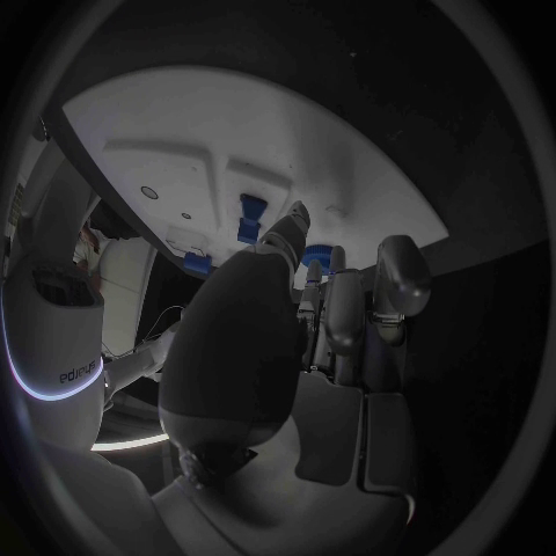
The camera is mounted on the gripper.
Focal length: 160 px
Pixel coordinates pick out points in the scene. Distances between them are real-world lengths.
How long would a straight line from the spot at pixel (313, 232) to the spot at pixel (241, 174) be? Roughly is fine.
10cm
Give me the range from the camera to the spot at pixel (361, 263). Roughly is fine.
23cm
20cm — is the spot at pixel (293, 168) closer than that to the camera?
Yes
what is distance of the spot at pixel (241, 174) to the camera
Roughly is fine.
11cm
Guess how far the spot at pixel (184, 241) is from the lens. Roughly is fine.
23cm
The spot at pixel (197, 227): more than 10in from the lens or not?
No
